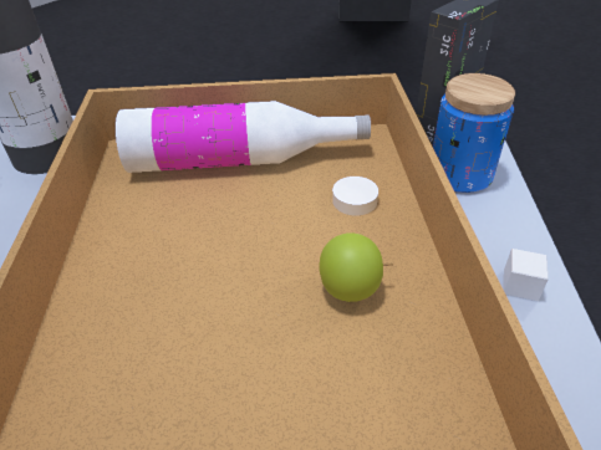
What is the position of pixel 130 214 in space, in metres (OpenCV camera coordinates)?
(-0.194, -0.012, 0.578)

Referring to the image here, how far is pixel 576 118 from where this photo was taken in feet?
6.323

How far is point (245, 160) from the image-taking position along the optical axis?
2.013 feet

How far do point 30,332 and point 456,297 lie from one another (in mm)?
385

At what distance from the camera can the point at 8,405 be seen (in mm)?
402

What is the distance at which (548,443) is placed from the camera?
322 millimetres

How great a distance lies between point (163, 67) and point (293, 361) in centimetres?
217.0

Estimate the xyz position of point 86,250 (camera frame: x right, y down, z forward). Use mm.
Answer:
(-225, 27, 536)

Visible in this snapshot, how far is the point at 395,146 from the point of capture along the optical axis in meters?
0.670

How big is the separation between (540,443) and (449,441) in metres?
0.066

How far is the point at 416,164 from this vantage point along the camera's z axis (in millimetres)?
577

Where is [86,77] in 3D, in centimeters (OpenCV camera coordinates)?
(-95.5, -65.9, 226.9)

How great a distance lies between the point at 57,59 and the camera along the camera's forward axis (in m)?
2.424

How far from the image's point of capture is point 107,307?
0.478 meters

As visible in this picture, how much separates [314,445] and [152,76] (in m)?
2.171

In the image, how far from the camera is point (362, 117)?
0.625 metres

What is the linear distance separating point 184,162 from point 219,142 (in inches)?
1.99

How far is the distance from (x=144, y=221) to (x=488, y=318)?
1.223 ft
